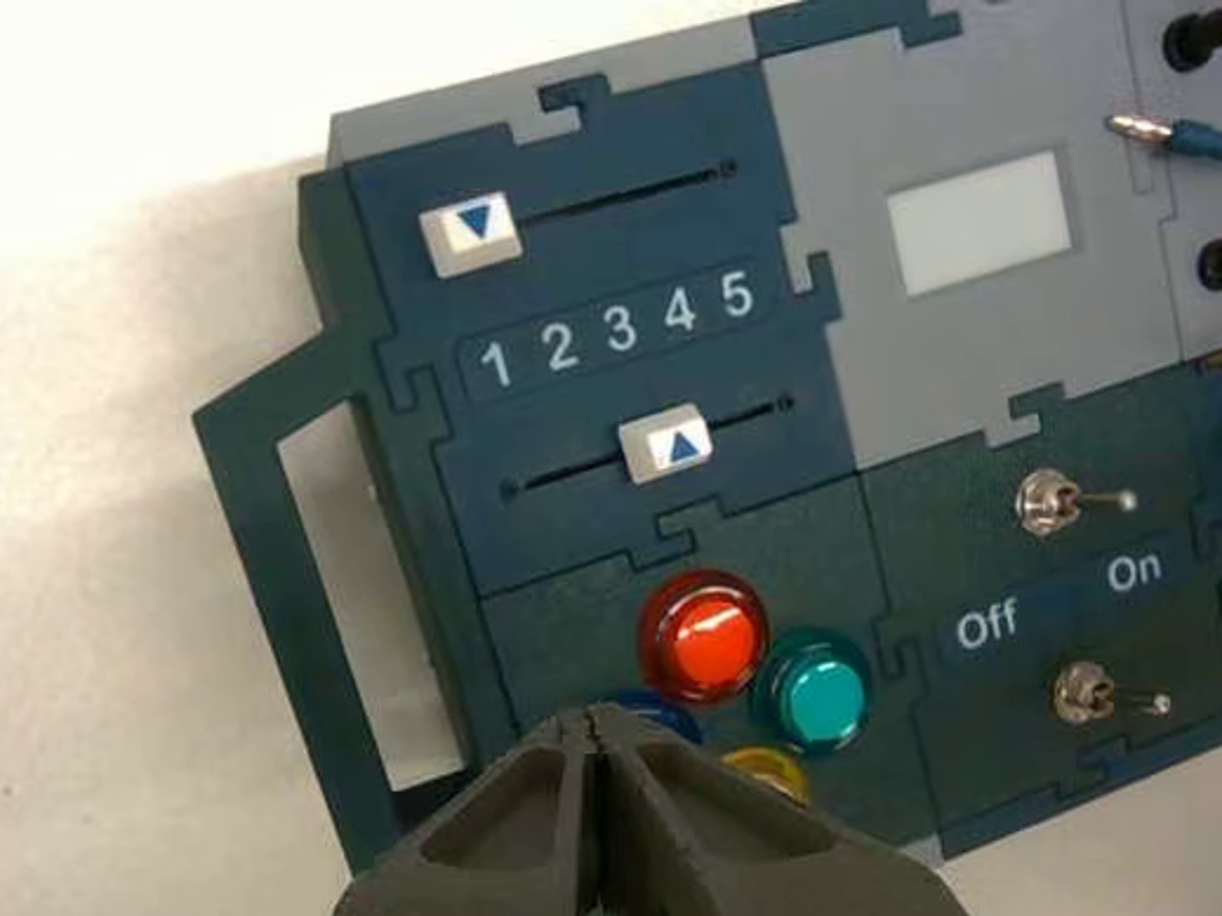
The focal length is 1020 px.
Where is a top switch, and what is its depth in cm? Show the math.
Location: (465, 229)
Edges: (427, 247), (512, 222)
Apparent span = √((512 - 427)² + (247 - 222)²) = 89 px
Physical span ≈ 1.9 cm
Depth = focal length × physical span / apparent span = 1020 × 1.9 / 89 = 21.8 cm
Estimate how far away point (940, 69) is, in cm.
24.2
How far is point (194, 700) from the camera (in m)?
0.30
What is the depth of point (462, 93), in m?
0.22
